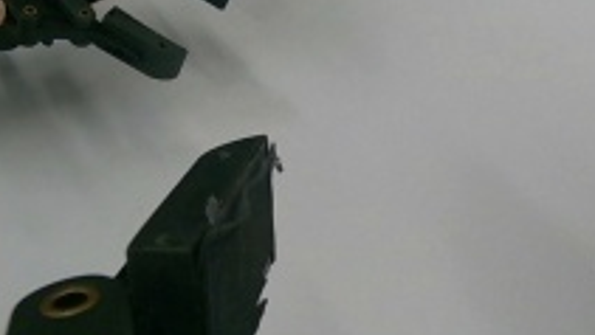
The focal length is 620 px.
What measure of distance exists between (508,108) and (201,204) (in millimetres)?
261

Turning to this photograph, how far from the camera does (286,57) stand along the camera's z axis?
14.73 inches

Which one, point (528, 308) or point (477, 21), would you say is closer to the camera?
point (528, 308)

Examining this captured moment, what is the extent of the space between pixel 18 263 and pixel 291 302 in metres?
0.149

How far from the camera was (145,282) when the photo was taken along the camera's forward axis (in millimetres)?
72

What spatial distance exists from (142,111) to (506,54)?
214 mm

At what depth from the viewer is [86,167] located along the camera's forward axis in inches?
14.18

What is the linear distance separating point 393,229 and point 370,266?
0.069 feet

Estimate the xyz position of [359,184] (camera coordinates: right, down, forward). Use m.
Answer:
(0.032, 0.008, 0.305)

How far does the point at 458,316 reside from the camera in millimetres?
251

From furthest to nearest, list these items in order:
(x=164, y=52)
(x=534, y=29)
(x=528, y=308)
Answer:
1. (x=534, y=29)
2. (x=164, y=52)
3. (x=528, y=308)

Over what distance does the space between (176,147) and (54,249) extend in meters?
0.078

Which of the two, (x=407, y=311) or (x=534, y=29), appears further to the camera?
(x=534, y=29)

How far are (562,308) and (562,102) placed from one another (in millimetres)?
113

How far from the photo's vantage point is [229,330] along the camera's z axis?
0.259ft

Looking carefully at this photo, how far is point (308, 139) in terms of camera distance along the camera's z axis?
0.331m

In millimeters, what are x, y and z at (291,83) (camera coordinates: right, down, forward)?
(-2, -49, 361)

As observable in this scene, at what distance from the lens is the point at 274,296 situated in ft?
0.919

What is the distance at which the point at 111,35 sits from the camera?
0.999 ft

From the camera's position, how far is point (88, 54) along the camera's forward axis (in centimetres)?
42.3

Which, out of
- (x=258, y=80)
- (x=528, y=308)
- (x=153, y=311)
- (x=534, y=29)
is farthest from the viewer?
(x=258, y=80)

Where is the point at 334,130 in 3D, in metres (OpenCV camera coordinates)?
(0.021, -0.020, 0.330)
